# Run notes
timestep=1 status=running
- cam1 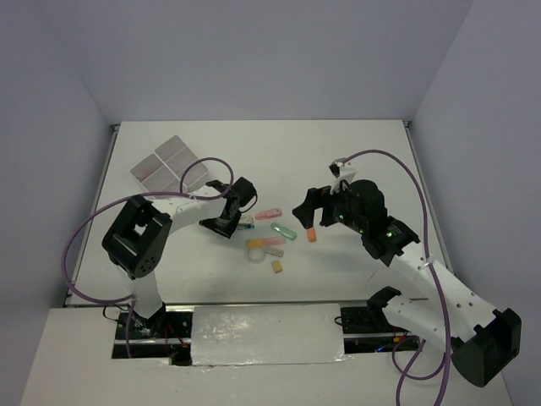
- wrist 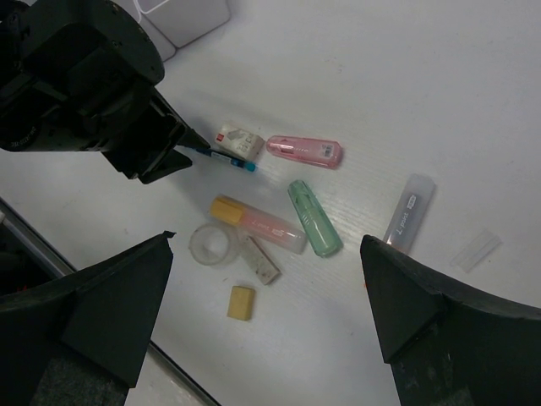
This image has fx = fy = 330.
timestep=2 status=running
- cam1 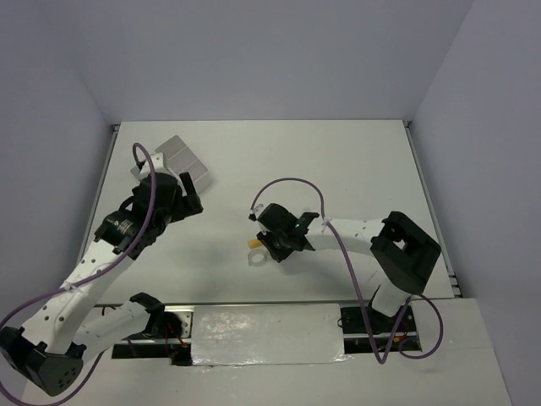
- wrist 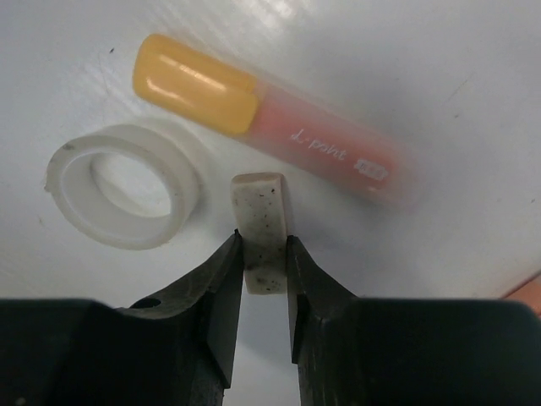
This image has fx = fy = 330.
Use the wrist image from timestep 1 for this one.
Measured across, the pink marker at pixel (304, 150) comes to 27 mm.
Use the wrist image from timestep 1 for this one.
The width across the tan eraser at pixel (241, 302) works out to 26 mm.
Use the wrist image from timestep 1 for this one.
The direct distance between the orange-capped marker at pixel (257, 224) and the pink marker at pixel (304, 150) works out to 93 mm.
